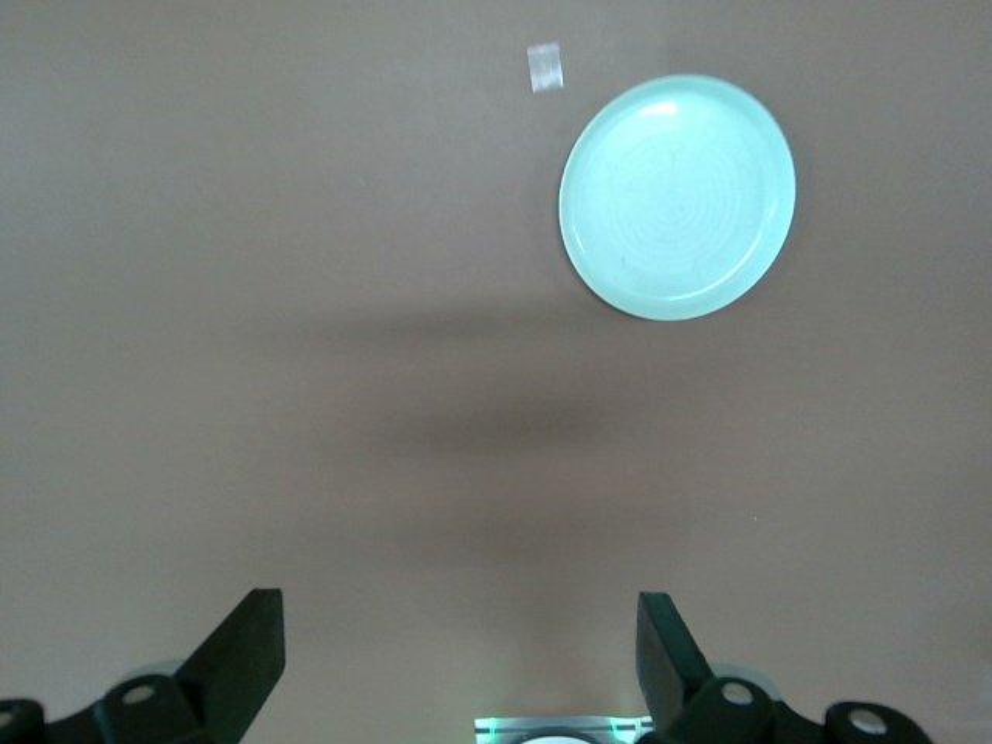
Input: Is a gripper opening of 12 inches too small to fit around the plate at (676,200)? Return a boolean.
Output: false
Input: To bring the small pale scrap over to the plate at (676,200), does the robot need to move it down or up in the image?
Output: down
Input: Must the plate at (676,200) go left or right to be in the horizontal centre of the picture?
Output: left
